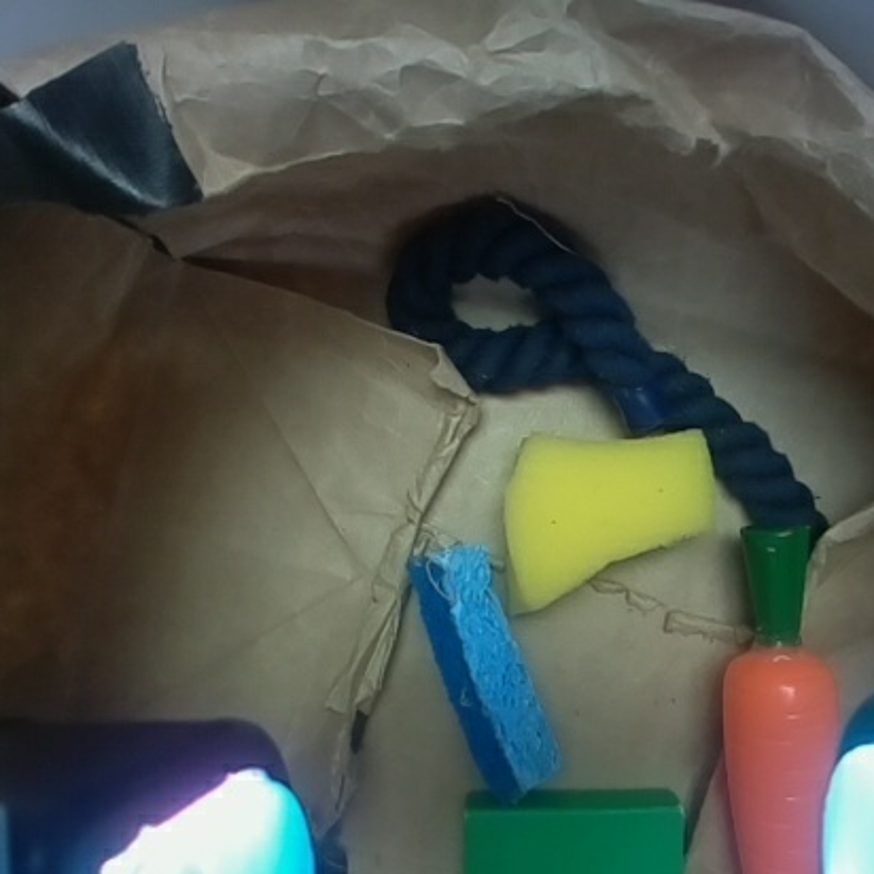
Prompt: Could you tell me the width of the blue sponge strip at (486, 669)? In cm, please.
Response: 2.1 centimetres

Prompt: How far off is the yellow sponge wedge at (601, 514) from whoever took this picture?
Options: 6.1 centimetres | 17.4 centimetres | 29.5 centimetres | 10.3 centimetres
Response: 17.4 centimetres

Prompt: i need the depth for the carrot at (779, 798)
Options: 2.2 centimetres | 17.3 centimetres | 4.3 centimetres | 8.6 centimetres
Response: 17.3 centimetres

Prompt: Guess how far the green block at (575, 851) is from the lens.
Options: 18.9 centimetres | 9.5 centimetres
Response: 18.9 centimetres

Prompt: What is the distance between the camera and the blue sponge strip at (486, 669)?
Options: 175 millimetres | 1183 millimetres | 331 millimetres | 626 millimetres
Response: 175 millimetres

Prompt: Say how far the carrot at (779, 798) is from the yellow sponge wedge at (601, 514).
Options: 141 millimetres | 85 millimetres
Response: 85 millimetres

